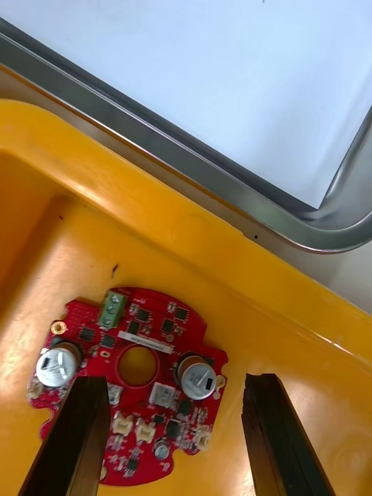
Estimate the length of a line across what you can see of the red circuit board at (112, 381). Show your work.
True span ≈ 9.0 cm
Edges: (38, 357), (215, 416)
Span in pixels = sqrt((215 - 38)^2 + (416 - 357)^2) = 187 px
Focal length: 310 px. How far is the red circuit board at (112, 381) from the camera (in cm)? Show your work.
Depth = focal length * true span / span in pixels = 310 * 9.0 / 187 = 14.9 cm
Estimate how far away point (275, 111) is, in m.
0.159
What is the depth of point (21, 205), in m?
0.131
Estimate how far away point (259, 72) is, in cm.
15.8
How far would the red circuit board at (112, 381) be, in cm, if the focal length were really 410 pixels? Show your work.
Depth = focal length * true span / span in pixels = 410 * 9.0 / 187 = 19.7 cm
